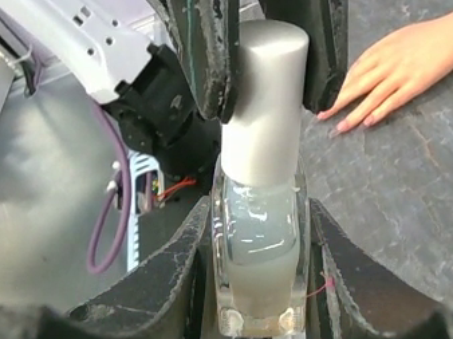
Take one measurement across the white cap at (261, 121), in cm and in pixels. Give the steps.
Actual size ≈ 3.4 cm
Edge pixels: (256, 184), (271, 20)
Size in pixels = √((271 - 256)² + (184 - 20)²) = 165 px
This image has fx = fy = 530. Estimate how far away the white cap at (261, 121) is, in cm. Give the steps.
Depth = focal length × actual size / size in pixels = 530 × 3.4 / 165 = 10.9 cm
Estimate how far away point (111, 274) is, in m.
0.530
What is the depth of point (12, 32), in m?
0.758
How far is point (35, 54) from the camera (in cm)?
79.4
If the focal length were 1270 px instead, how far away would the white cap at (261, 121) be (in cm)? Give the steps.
Depth = focal length × actual size / size in pixels = 1270 × 3.4 / 165 = 26.2 cm
